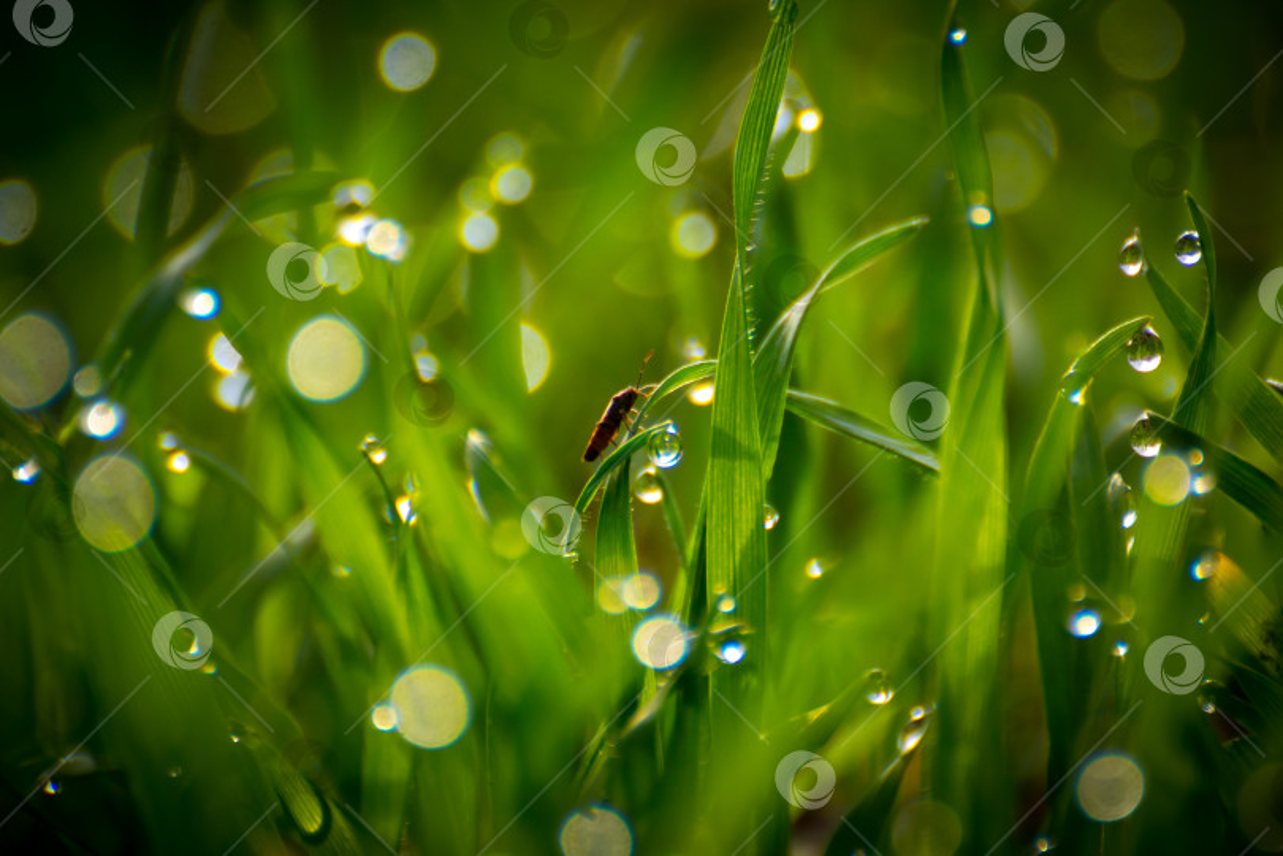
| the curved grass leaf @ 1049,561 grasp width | 0.2 inches |
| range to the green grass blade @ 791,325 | 4.0 inches |
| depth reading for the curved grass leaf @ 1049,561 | 3.8 inches |
